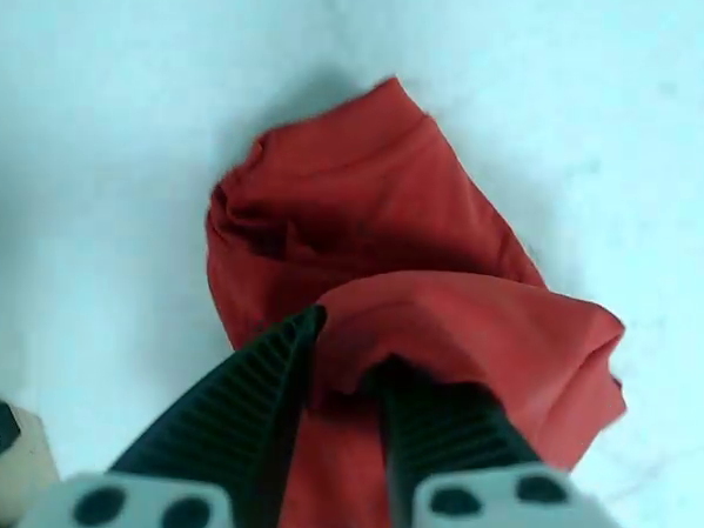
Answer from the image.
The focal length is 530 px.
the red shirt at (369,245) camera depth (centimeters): 19.8
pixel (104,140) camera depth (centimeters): 21.3
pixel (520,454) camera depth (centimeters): 8.6
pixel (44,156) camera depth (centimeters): 21.2
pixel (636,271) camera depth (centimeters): 22.5
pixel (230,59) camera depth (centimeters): 21.5
